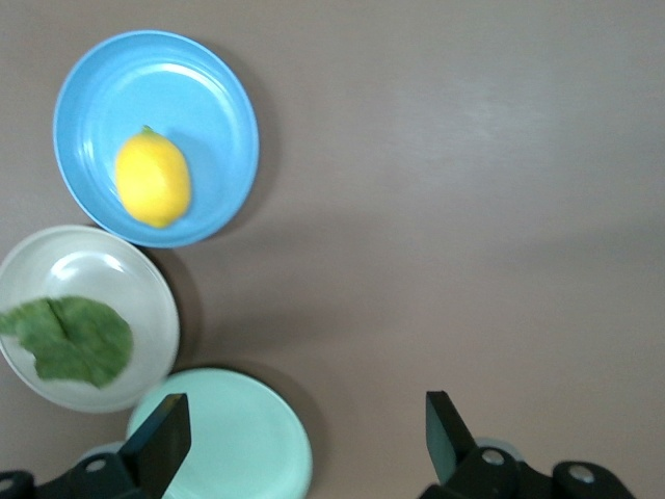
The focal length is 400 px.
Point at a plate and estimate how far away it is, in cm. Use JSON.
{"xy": [160, 80], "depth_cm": 38.4}
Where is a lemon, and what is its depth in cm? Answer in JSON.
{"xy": [153, 184], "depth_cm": 34.4}
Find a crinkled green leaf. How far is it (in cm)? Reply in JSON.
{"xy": [79, 340], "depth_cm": 42.6}
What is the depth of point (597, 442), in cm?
42.4
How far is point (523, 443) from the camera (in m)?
0.429
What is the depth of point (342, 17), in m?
0.372
